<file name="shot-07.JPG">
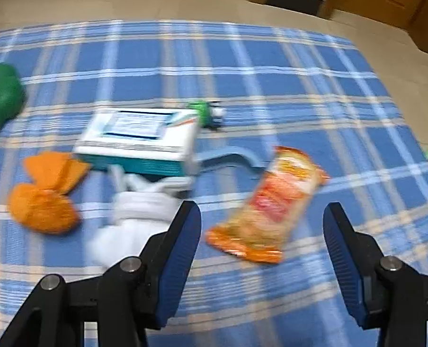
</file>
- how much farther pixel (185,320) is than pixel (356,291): 10cm
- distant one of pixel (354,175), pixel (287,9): pixel (287,9)
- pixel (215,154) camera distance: 22cm
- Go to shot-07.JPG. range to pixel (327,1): 146cm
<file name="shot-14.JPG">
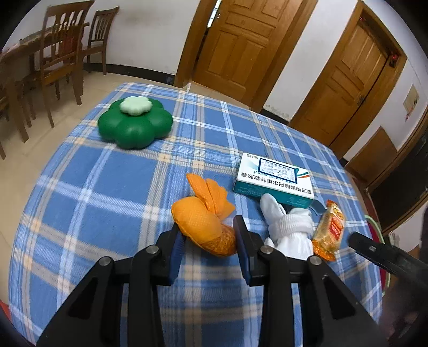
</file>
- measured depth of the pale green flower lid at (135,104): 16cm
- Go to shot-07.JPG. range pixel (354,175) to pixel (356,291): 19cm
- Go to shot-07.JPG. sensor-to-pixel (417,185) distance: 24cm
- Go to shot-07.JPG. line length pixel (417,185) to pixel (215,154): 21cm
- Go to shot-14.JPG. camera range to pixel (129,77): 149cm
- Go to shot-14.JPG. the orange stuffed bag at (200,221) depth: 10cm
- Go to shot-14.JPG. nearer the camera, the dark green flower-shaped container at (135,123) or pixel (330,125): the dark green flower-shaped container at (135,123)
